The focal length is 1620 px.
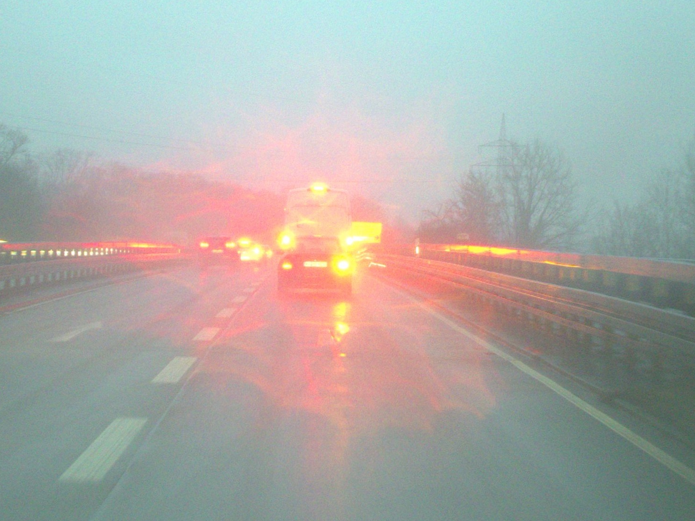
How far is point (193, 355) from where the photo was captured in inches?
741

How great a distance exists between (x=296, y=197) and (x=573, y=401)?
1224 inches

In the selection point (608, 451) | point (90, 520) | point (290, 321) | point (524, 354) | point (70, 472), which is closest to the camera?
point (90, 520)

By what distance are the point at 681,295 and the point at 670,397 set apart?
2765 millimetres

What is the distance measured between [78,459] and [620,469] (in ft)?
11.5

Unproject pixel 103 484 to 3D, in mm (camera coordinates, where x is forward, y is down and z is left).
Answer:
(9709, 1336, 1465)

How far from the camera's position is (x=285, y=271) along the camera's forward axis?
3545cm

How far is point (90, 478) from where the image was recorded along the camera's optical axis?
9754 millimetres

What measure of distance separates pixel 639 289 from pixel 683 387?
4.25 m

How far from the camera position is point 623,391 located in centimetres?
1465

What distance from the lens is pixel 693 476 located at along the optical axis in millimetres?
10419

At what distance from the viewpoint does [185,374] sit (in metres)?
16.7

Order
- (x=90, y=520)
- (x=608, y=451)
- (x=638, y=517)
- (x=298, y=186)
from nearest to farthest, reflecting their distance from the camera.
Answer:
(x=90, y=520)
(x=638, y=517)
(x=608, y=451)
(x=298, y=186)

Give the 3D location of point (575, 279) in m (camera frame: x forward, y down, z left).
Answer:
(22.27, 0.26, -3.12)

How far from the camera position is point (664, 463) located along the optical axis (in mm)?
11036

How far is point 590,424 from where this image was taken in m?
13.2

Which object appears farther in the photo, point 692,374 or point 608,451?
point 692,374

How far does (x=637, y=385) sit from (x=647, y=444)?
2718 mm

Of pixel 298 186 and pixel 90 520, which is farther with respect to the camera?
pixel 298 186

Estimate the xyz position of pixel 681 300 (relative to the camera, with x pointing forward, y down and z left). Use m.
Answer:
(16.48, 0.40, -3.37)

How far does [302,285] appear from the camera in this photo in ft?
116

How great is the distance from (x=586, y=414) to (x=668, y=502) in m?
4.60

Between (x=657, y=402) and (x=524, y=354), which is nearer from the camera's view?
(x=657, y=402)
